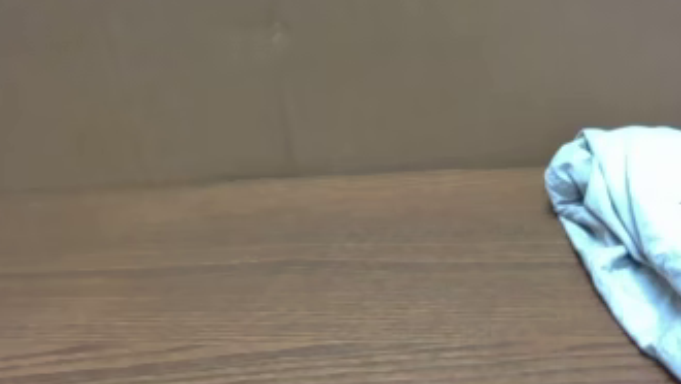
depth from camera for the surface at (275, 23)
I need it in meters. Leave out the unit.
0.59

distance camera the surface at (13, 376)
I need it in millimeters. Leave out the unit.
407

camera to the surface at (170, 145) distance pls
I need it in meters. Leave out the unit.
0.65

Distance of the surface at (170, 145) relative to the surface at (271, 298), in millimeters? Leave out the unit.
252

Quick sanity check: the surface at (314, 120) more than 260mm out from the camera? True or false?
true

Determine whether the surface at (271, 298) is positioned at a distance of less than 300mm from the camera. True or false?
false

